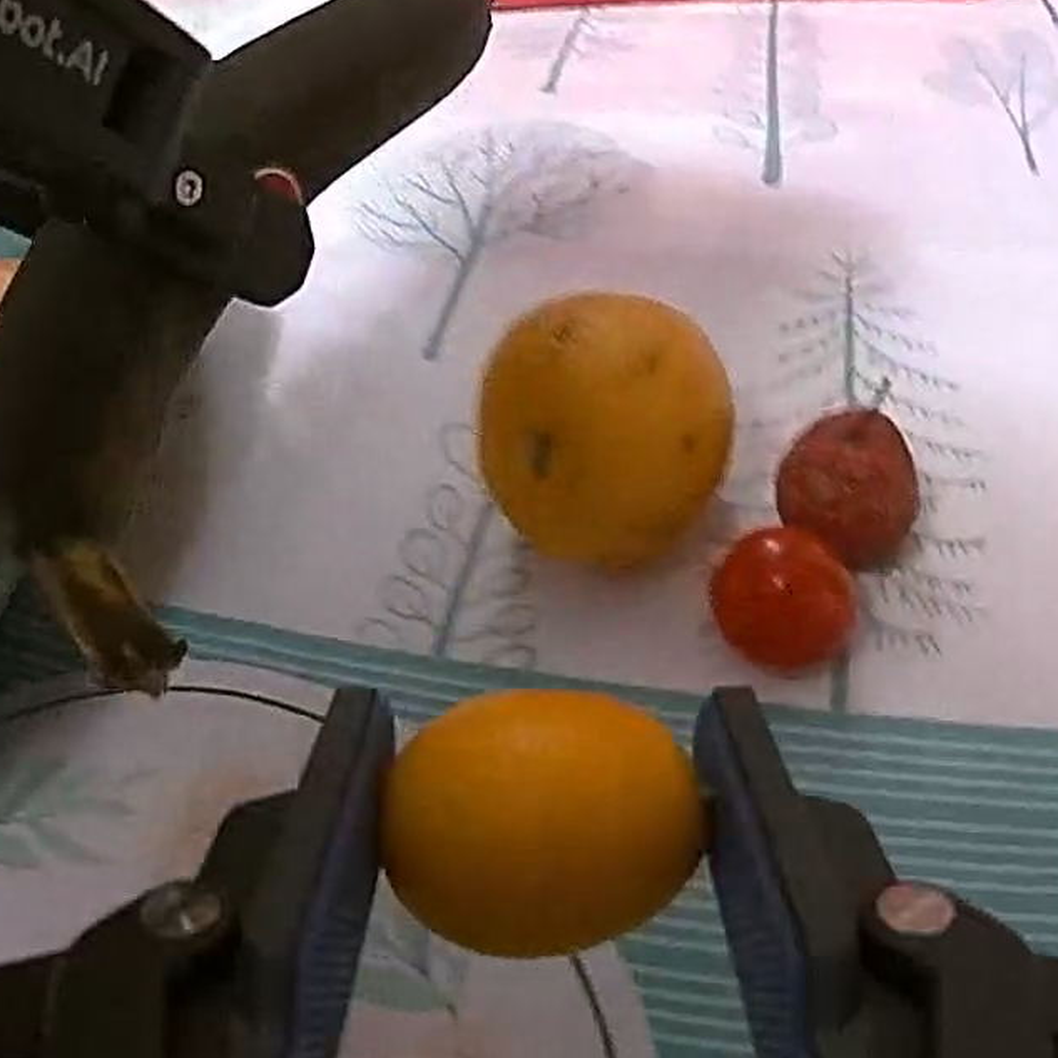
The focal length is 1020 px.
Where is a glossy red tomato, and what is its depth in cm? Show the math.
Pixel: (783, 599)
Edges: (729, 549), (837, 658)
Size in the image = √((837 - 729)² + (658 - 549)²) = 153 px
Actual size ≈ 2.9 cm
Depth = focal length · actual size / size in the image = 1020 · 2.9 / 153 = 19.3 cm
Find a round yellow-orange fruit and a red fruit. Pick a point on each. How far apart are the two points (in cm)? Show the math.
Round yellow-orange fruit: pixel (607, 428), depth ≈ 18.6 cm
Red fruit: pixel (849, 482), depth ≈ 19.3 cm
Gap across the image ≈ 4.9 cm
Depth gap = 19.3 - 18.6 = 0.7 cm
Distance = √(gap across the image² + depth gap²) = √(4.9² + 0.7²) = 4.9 cm
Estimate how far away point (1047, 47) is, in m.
0.369
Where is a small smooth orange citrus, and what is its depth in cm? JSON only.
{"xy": [540, 821], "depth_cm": 9.8}
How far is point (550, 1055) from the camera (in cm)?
14.6
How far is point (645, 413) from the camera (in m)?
0.186
